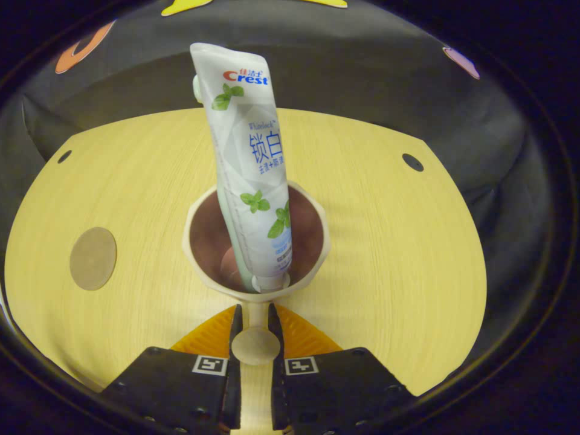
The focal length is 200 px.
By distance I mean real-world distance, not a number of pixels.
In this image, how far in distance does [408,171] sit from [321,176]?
0.19 meters

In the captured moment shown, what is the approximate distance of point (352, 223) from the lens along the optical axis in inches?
8.91

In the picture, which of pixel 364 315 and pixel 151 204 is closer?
pixel 364 315

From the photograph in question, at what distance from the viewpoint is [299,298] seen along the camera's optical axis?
0.560 ft

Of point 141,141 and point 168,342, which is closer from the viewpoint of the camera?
point 168,342

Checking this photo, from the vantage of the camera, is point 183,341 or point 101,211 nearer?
point 183,341

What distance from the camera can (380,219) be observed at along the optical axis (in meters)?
0.24

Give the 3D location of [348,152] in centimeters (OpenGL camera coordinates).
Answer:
(10.3, 12.5, -30.5)

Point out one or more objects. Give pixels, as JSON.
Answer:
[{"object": "cup", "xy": [306, 266]}, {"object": "toothpaste", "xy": [249, 175]}]

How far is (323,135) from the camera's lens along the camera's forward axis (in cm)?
32.5

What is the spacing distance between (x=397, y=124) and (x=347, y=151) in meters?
0.26

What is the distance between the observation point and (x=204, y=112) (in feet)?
1.06

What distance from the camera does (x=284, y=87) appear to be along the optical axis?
0.33 m

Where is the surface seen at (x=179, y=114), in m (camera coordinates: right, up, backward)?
(-0.236, 0.270, -0.323)

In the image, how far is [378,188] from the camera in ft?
0.88

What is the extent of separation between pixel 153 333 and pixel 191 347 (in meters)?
0.11

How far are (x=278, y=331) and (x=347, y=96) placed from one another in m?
0.48

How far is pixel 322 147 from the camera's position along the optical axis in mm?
301
